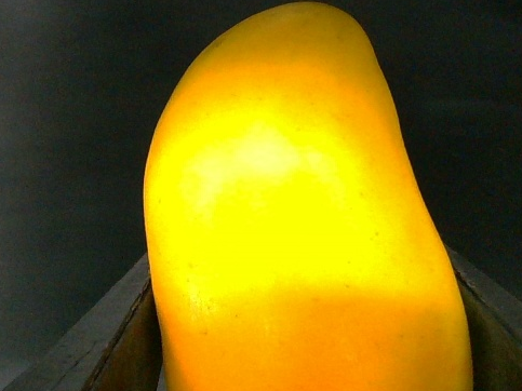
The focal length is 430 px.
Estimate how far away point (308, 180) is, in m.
0.069
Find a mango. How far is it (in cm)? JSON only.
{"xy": [300, 216], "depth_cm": 6.9}
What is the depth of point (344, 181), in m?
0.070
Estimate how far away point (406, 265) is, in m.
0.069
